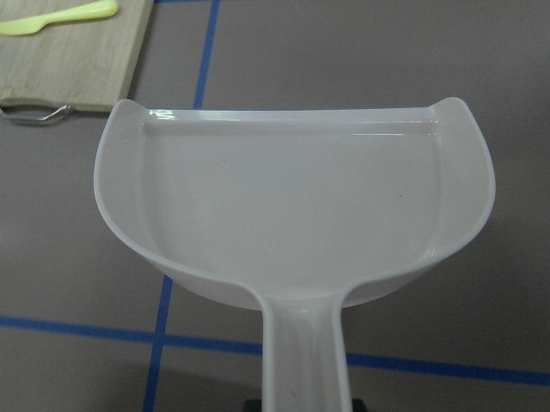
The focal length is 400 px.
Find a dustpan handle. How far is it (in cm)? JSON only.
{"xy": [306, 379], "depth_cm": 14.1}
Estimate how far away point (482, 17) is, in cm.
44.2
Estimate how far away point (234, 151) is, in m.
0.264
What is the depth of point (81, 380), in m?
0.389
